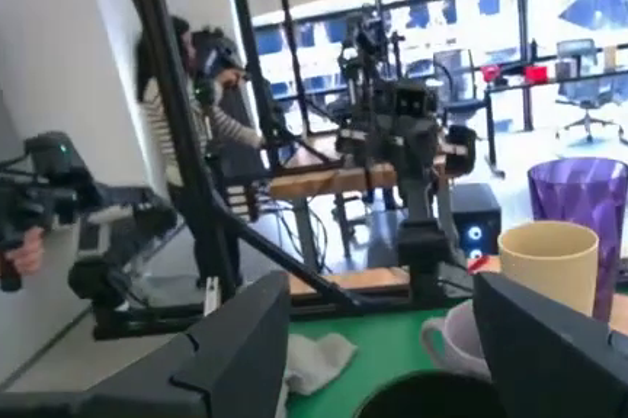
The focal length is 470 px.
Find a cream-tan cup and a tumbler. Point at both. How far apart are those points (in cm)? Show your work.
Cream-tan cup: at (537, 263), depth: about 36.0 cm
Tumbler: at (579, 185), depth: about 44.5 cm
Gap across the image: about 9.9 cm
Depth gap = 44.5 - 36.0 = 8.5 cm
Total distance = sqrt(gap across the image^2 + depth gap^2) = sqrt(9.9^2 + 8.5^2) = 13.0 cm
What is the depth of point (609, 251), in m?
0.47
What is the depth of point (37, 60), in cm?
383.8
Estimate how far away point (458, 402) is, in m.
0.31
